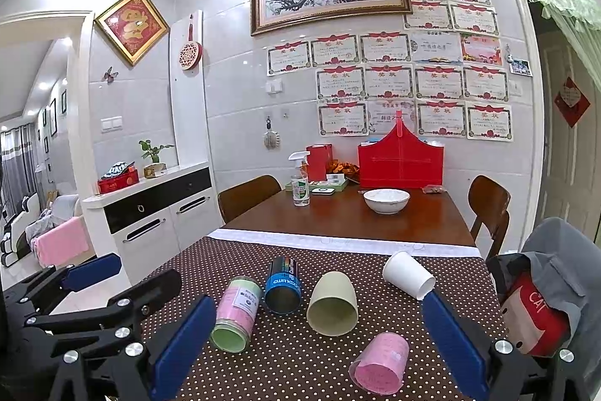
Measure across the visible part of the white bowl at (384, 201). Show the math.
Real span ≈ 14.6 cm
Edges: (365, 201), (407, 201)
Span in the image = 407 - 365 = 42 px
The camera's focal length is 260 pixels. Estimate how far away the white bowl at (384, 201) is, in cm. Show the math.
Depth = focal length * real span / span in the image = 260 * 14.6 / 42 = 90.4 cm
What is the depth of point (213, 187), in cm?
175.3
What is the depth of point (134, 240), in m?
1.14
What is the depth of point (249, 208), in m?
1.15
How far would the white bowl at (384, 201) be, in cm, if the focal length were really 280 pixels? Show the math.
Depth = focal length * real span / span in the image = 280 * 14.6 / 42 = 97.3 cm
